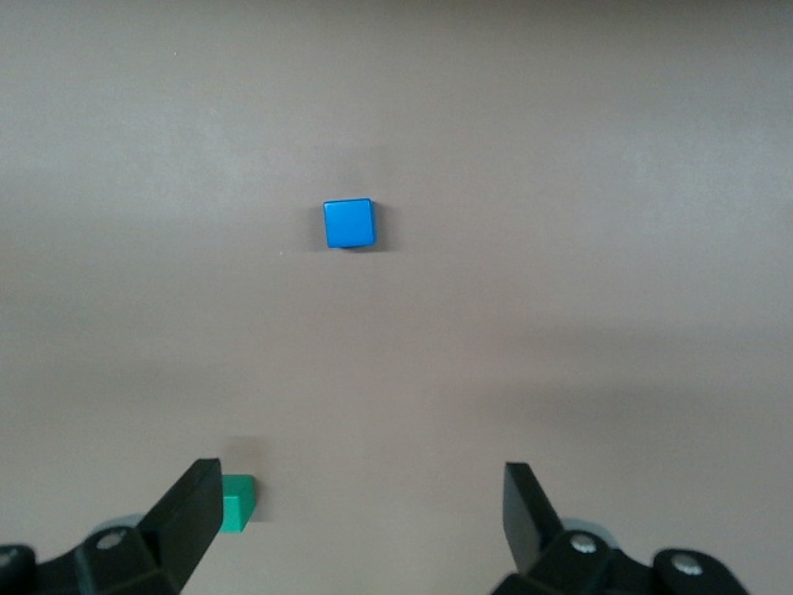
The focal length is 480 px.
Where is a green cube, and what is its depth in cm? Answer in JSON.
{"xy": [238, 486], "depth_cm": 59.6}
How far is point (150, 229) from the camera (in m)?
0.565
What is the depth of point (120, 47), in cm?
53.1
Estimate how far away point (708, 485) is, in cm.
60.4
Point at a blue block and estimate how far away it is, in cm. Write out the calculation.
Location: (351, 228)
Opposite edges: (326, 225), (374, 221)
Apparent span = √((374 - 326)² + (225 - 221)²) = 48 px
True span ≈ 5.1 cm
Distance = focal length · true span / apparent span = 480 · 5.1 / 48 = 51.0 cm
